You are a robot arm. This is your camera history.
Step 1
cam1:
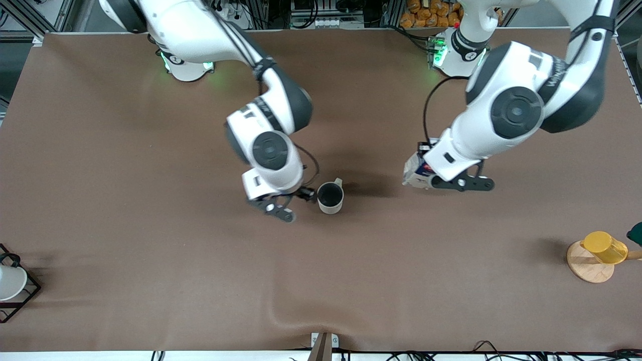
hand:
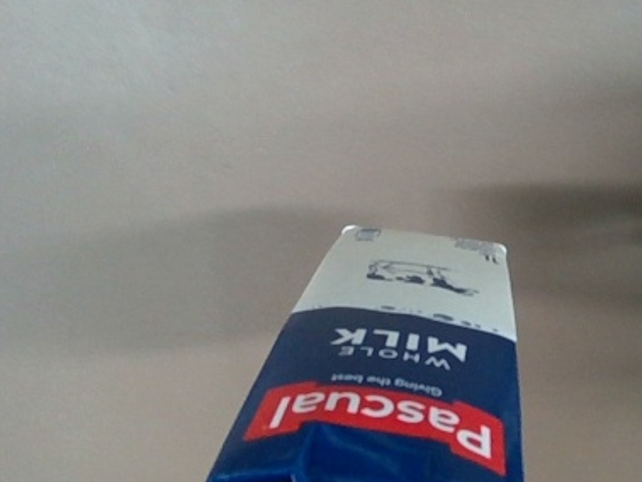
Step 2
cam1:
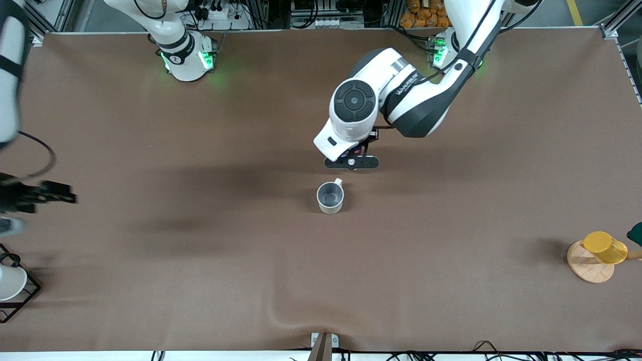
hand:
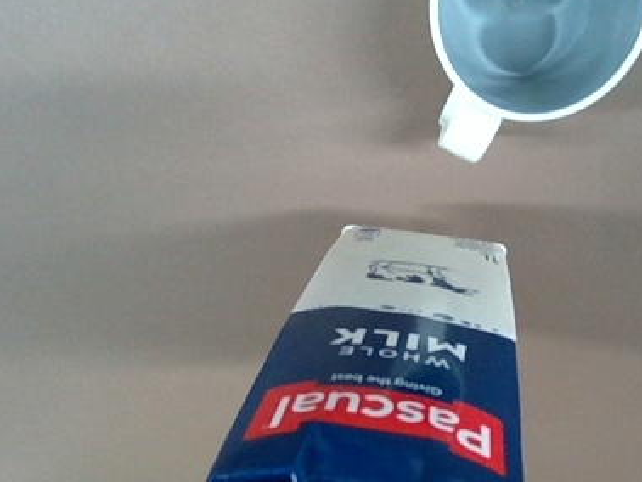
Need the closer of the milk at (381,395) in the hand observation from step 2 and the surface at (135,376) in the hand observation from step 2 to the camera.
The milk at (381,395) in the hand observation from step 2.

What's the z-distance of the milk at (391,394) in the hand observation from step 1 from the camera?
About 138 mm.

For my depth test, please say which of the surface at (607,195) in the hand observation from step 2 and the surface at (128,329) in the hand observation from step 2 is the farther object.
The surface at (128,329) in the hand observation from step 2.

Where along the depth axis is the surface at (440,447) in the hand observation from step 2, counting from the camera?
About 126 mm.

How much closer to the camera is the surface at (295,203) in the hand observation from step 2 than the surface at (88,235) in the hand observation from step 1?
101 mm.

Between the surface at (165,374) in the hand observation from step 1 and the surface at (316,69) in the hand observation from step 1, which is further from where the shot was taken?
The surface at (165,374) in the hand observation from step 1.

